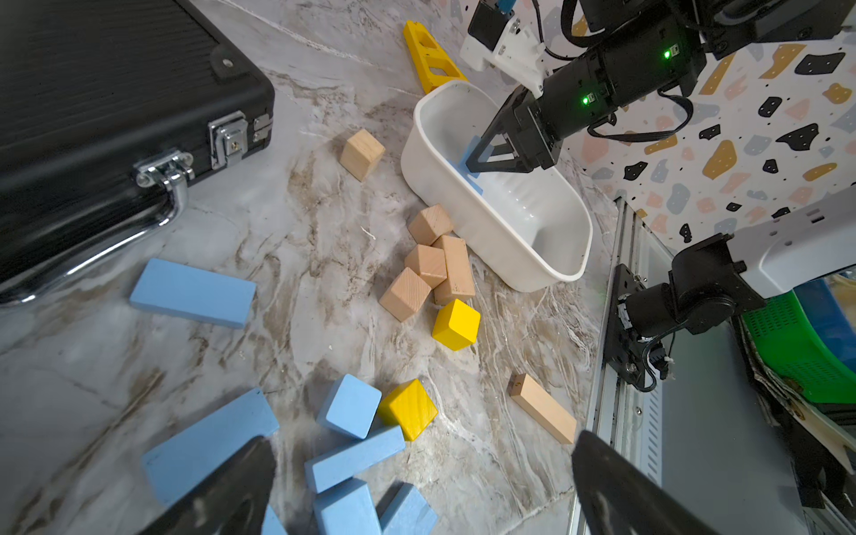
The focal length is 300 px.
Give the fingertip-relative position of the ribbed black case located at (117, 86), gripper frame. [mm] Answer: left by 173, up by 102 and forward by 135
